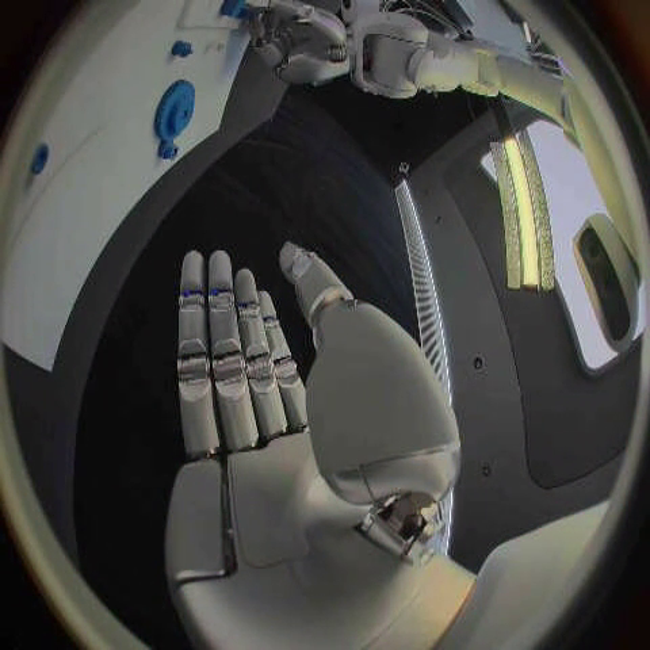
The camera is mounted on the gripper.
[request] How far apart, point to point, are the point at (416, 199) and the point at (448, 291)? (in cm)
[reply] The distance separating the point at (416, 199) and the point at (448, 291) is roughly 123.1 cm.
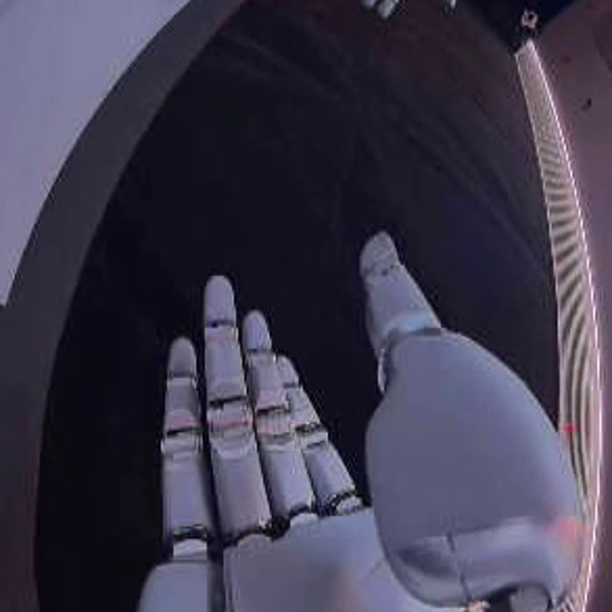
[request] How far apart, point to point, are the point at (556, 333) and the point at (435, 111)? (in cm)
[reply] The distance separating the point at (556, 333) and the point at (435, 111) is roughly 116.6 cm.
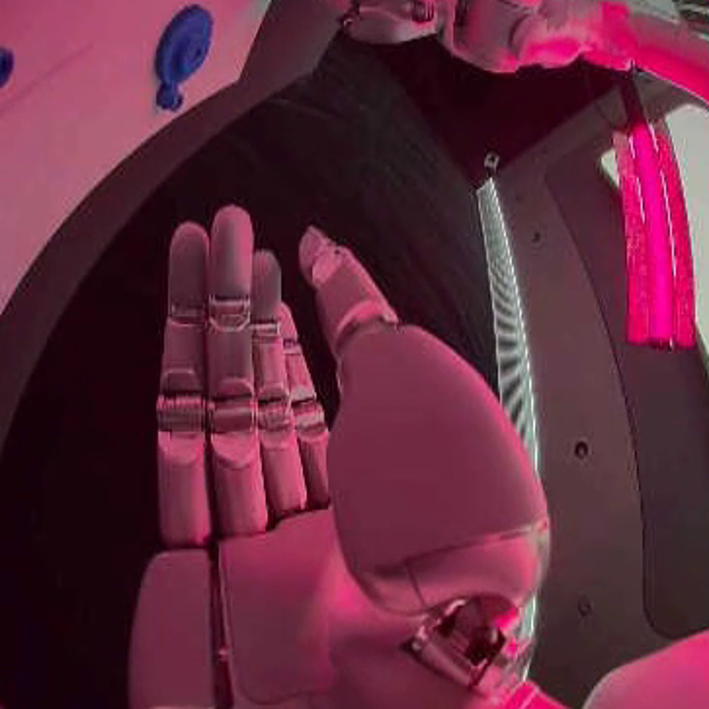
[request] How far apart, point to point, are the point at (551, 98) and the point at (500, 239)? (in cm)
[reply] The distance separating the point at (551, 98) and the point at (500, 239) is roughly 127.5 cm.
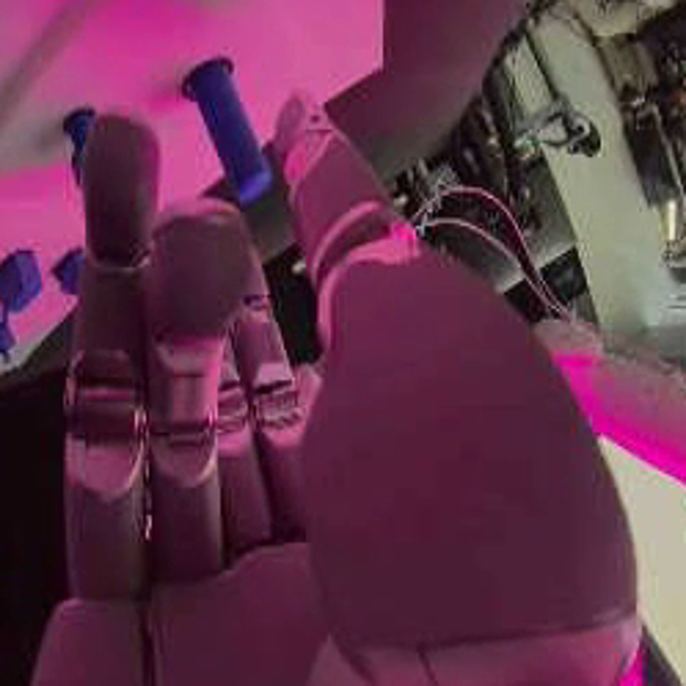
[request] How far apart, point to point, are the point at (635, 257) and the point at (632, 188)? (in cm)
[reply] The distance separating the point at (635, 257) and the point at (632, 188) is roughly 47.5 cm.
